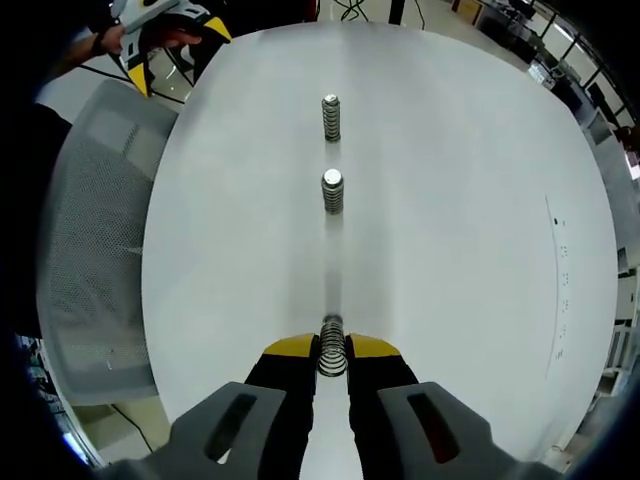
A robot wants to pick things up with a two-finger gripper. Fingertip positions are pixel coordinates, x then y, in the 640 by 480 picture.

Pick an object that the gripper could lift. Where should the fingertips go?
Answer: [[309, 197], [356, 195]]

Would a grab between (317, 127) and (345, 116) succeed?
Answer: Yes

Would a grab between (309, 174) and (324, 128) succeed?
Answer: No

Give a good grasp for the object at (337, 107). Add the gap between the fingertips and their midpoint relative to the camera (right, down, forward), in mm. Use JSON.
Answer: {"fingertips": [[309, 116], [354, 126]], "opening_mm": 46, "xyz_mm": [3, -117, 176]}

